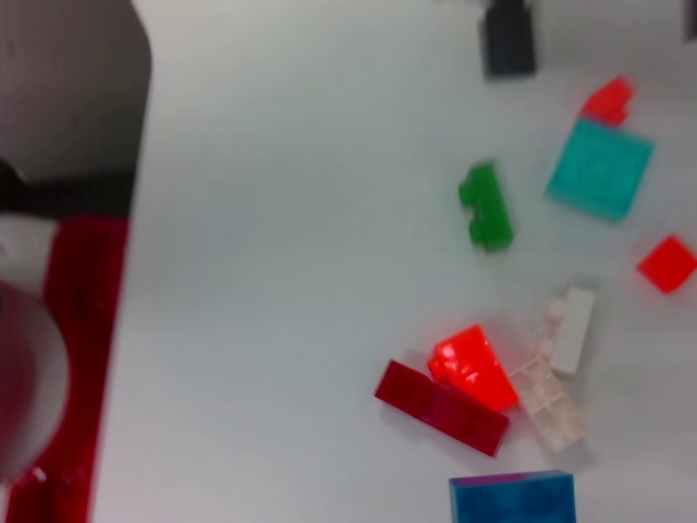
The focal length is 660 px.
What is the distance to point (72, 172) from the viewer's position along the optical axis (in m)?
0.941

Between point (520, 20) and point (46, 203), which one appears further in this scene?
point (46, 203)

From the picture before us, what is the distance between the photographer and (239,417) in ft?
0.834

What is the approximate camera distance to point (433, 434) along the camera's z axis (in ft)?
0.821

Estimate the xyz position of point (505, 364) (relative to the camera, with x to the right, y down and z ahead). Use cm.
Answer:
(5.8, 3.8, 25.4)

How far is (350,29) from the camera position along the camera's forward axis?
0.927 ft

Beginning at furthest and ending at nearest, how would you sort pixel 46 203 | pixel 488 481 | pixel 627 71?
pixel 46 203 > pixel 627 71 > pixel 488 481

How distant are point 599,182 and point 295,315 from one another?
5.10 inches

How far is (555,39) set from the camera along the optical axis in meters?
0.277

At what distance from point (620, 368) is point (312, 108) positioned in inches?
6.31

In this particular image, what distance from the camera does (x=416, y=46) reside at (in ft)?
0.918

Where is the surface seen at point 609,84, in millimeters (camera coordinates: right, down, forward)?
(99, -70, 260)

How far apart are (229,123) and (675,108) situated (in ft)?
0.599

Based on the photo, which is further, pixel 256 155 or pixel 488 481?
pixel 256 155

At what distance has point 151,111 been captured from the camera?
280mm

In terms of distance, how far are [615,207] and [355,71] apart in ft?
0.390

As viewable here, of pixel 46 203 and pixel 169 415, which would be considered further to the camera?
pixel 46 203

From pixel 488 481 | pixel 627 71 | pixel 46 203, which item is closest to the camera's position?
pixel 488 481

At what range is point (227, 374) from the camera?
0.845 feet

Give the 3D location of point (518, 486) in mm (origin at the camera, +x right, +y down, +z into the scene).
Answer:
(58, 78, 234)

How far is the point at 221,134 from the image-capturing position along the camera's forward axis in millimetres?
277

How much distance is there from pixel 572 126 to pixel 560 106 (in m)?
0.010

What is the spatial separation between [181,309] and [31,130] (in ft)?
2.222
